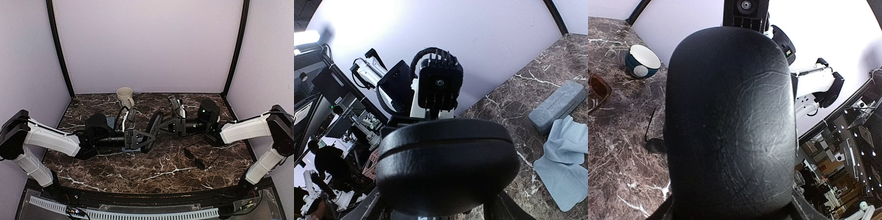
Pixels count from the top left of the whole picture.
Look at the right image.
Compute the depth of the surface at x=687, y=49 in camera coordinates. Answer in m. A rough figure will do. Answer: About 0.06 m
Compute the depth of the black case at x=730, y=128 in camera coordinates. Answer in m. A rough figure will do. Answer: About 0.06 m
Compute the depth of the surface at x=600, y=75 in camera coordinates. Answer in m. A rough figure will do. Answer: About 0.29 m
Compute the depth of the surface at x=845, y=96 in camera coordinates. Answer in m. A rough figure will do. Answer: About 0.62 m
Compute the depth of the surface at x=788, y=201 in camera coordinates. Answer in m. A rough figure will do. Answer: About 0.06 m
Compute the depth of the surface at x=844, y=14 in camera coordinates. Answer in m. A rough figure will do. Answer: About 0.49 m
